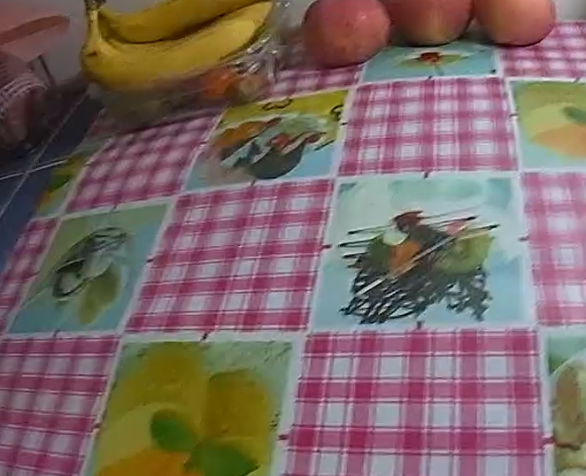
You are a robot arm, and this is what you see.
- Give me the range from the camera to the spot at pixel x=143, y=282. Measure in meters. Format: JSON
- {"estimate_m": 0.367}
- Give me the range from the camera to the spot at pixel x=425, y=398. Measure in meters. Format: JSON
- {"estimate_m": 0.250}
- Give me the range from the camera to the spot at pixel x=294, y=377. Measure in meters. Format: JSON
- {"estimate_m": 0.281}
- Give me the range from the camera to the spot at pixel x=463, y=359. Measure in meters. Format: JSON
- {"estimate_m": 0.259}
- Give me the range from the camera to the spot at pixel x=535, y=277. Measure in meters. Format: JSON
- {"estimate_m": 0.280}
